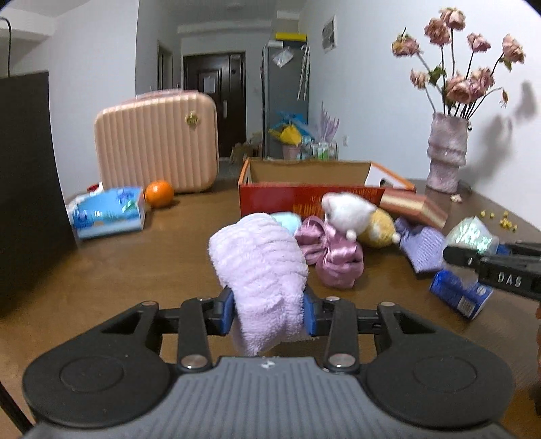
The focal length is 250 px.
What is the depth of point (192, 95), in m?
0.49
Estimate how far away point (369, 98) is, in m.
1.45
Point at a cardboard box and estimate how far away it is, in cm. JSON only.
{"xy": [271, 186], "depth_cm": 40.9}
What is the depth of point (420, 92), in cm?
92.8
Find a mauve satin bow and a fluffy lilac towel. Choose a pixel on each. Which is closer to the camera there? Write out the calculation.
Mauve satin bow: at (337, 258), depth ≈ 26.0 cm
Fluffy lilac towel: at (256, 258), depth ≈ 14.0 cm
Depths: 14.0 < 26.0
Closer to the camera: fluffy lilac towel
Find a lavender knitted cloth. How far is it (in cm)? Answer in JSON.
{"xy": [421, 242], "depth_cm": 30.6}
